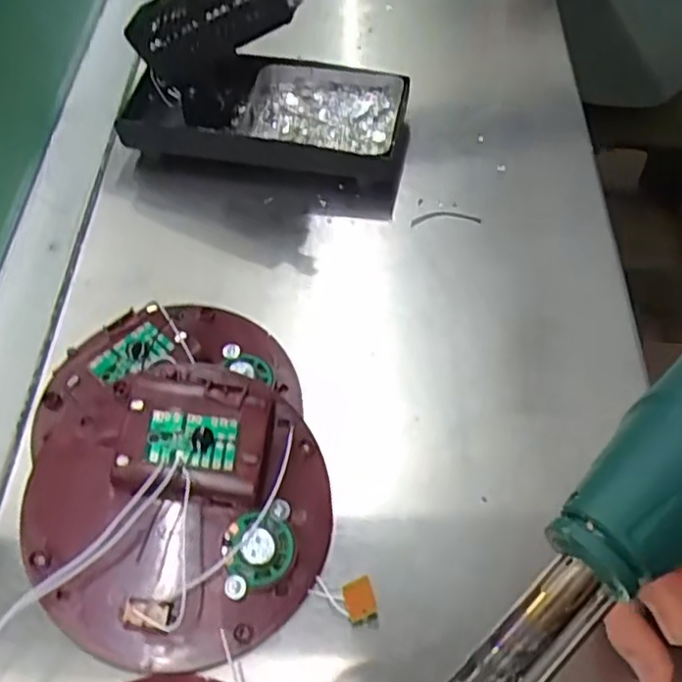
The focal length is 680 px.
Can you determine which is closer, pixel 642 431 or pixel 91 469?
pixel 642 431

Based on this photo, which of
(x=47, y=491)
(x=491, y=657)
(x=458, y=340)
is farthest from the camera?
(x=458, y=340)

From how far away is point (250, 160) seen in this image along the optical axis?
40.4 cm

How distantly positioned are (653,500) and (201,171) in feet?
1.087

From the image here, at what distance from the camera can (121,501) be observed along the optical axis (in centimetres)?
28.3

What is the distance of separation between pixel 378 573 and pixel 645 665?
6.39 inches

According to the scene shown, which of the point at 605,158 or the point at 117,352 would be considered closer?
the point at 117,352

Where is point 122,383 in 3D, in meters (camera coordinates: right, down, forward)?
(-0.097, 0.019, 0.302)

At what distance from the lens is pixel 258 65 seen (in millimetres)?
429

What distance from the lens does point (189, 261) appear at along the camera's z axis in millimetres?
508

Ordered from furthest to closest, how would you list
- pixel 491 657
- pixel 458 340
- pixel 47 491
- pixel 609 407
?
pixel 458 340 → pixel 609 407 → pixel 47 491 → pixel 491 657

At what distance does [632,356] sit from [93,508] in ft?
0.822

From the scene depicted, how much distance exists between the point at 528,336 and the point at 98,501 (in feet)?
0.703

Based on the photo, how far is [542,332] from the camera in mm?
343

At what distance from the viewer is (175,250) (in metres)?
0.500

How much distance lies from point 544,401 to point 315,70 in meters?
0.253

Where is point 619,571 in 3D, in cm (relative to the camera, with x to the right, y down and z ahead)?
(7.1, 5.8, 17.3)

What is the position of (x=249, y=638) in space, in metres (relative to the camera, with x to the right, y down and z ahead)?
(-0.036, 0.117, 0.268)

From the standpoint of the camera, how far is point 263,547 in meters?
0.270

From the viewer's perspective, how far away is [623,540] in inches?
6.79

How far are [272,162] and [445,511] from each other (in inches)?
8.70

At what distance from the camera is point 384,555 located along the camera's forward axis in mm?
371

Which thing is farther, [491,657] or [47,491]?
[47,491]
